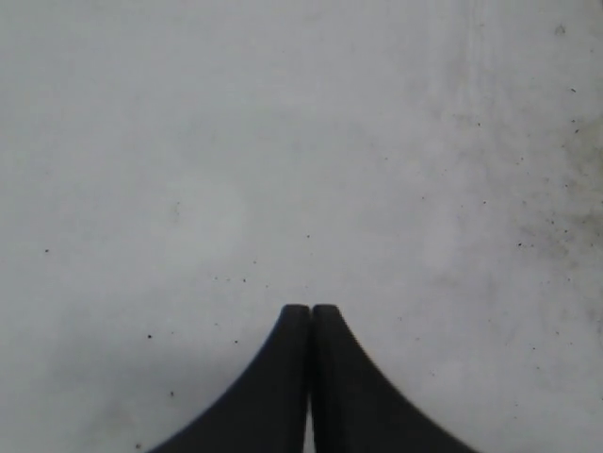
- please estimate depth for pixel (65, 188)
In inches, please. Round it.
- That's 7 inches.
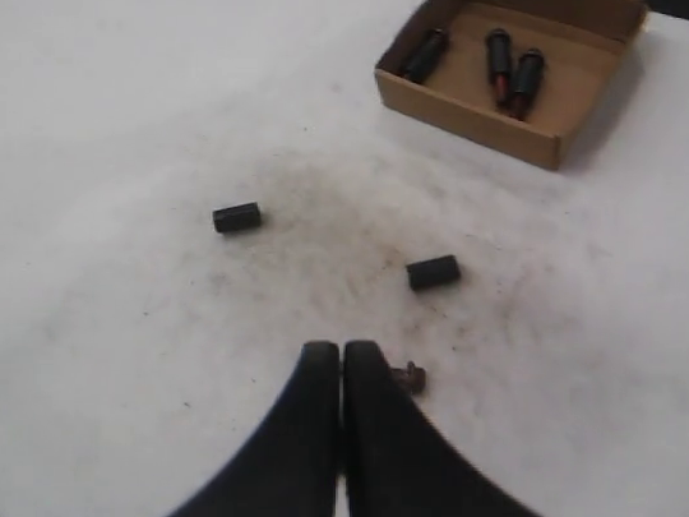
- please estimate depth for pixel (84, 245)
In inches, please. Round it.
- That's 19 inches.
